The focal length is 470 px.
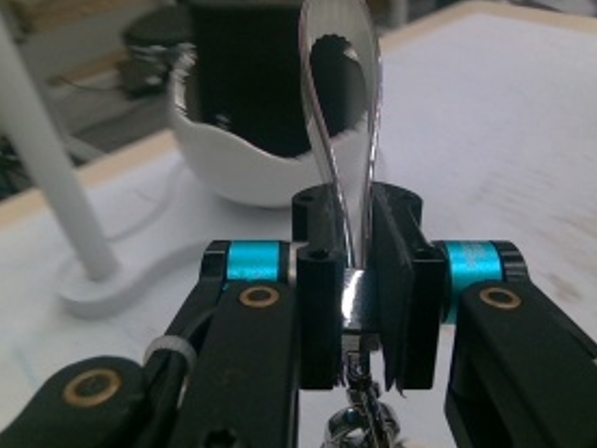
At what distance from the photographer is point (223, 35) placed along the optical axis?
281 mm

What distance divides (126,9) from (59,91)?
0.595 metres

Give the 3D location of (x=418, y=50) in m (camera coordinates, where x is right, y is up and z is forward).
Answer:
(0.148, 0.213, 0.572)

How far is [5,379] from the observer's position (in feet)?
0.855

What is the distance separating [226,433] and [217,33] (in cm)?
27.0

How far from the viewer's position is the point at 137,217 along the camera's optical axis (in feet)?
1.157

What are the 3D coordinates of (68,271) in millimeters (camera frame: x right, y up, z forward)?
(-147, -31, 304)

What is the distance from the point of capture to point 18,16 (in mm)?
1486

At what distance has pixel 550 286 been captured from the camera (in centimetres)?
26.8

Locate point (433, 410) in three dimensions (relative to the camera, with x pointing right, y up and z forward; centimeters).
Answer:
(6.4, -8.8, 22.0)

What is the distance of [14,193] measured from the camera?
5.069 ft

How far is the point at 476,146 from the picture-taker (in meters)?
0.393

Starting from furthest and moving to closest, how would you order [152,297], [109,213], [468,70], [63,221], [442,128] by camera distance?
[468,70] → [442,128] → [109,213] → [152,297] → [63,221]

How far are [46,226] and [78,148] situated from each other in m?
1.467

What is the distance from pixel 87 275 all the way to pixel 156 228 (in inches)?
2.18

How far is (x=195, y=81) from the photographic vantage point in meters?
0.297

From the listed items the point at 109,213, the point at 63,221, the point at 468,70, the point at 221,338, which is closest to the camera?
the point at 221,338

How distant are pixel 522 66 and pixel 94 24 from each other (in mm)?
2083

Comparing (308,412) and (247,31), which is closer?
(308,412)

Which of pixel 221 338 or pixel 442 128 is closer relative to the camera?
pixel 221 338

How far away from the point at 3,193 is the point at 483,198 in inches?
63.58

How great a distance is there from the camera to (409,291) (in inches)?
3.22

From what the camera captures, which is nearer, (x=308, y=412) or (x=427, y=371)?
(x=427, y=371)
